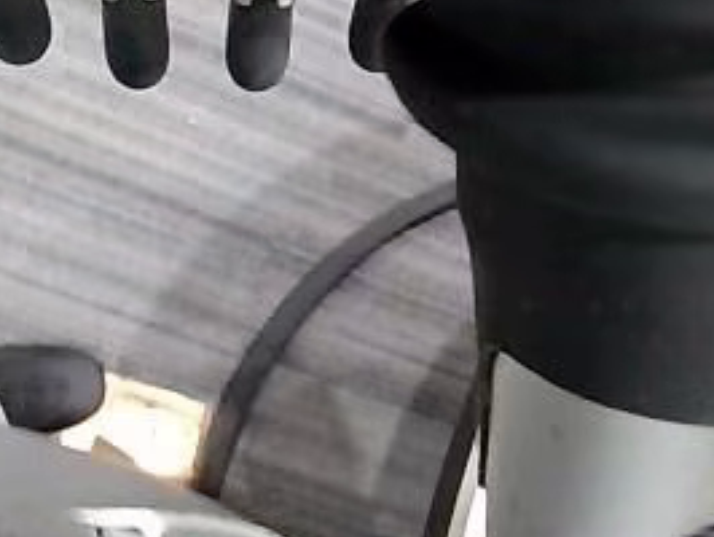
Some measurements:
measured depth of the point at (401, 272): 71.6cm
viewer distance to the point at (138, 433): 59.7cm
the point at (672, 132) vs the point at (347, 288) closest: the point at (672, 132)
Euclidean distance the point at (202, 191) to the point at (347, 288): 14.7cm
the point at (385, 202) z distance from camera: 71.7cm
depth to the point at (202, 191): 65.0cm
